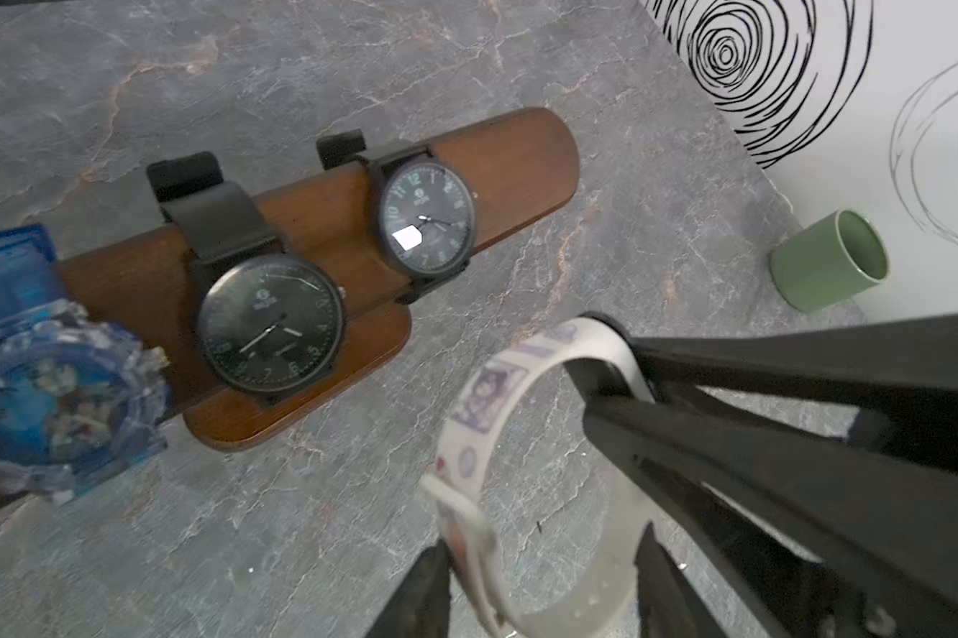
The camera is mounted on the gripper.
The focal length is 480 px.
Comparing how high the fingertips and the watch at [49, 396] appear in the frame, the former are lower.
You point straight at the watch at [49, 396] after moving 0.11 metres to the left and 0.02 metres up.
